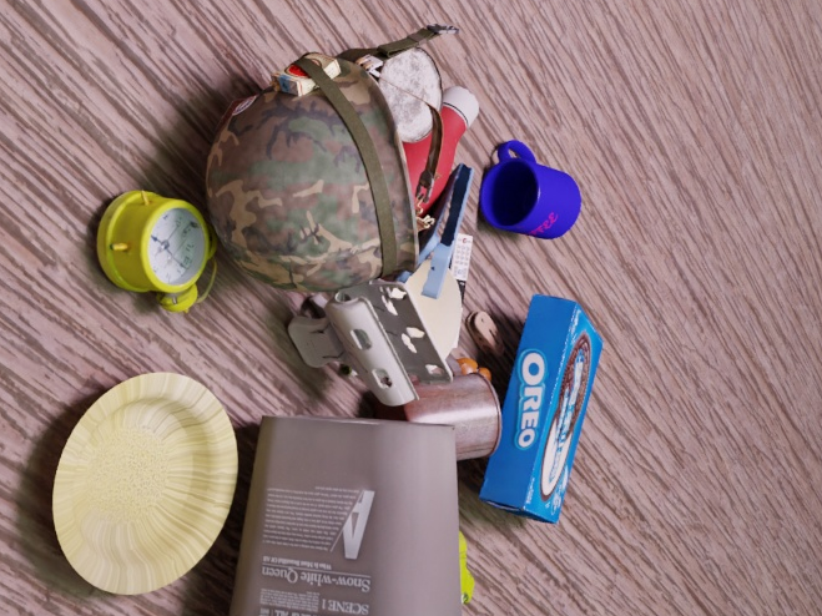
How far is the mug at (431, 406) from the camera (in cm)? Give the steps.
Edges: (375, 409), (500, 409)
Real size across the view: about 12.8 cm
Size in the image = 500 - 375 = 125 px
Focal length: about 1140 px
Distance from the camera = focal length * real size / size in the image = 1140 * 12.8 / 125 = 116.7 cm
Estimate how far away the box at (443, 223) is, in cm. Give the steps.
Edges: (460, 164), (427, 297)
Real size across the view: about 13.4 cm
Size in the image = sqrt((460 - 427)^2 + (297 - 164)^2) = 137 px
Distance from the camera = focal length * real size / size in the image = 1140 * 13.4 / 137 = 111.5 cm
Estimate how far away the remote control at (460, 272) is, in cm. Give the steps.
Edges: (470, 235), (463, 302)
Real size across the view: about 7.4 cm
Size in the image = sqrt((470 - 463)^2 + (302 - 235)^2) = 67 px
Distance from the camera = focal length * real size / size in the image = 1140 * 7.4 / 67 = 125.9 cm
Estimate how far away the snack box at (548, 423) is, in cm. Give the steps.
Edges: (570, 300), (515, 513)
Real size across the view: about 25.3 cm
Size in the image = sqrt((570 - 515)^2 + (513 - 300)^2) = 220 px
Distance from the camera = focal length * real size / size in the image = 1140 * 25.3 / 220 = 131.1 cm
